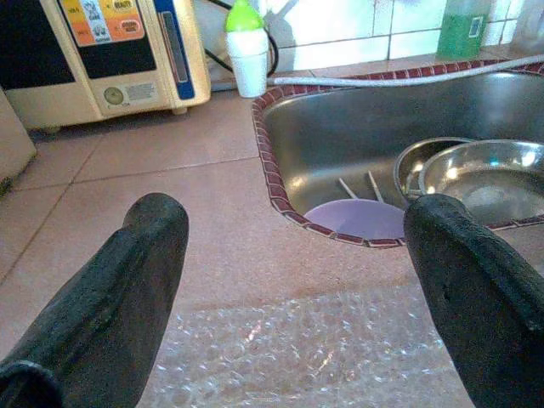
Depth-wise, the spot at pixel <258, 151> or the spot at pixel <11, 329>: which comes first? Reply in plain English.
Between the spot at pixel <258, 151> and the spot at pixel <11, 329>, the one that comes first in depth is the spot at pixel <11, 329>.

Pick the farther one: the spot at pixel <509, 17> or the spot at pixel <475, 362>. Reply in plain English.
As for the spot at pixel <509, 17> and the spot at pixel <475, 362>, the farther away is the spot at pixel <509, 17>.

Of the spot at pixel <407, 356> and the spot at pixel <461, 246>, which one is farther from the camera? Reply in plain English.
From the camera's viewpoint, the farther of the spot at pixel <461, 246> and the spot at pixel <407, 356> is the spot at pixel <407, 356>.

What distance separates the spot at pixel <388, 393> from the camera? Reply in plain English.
The spot at pixel <388, 393> is at a depth of 143 mm.

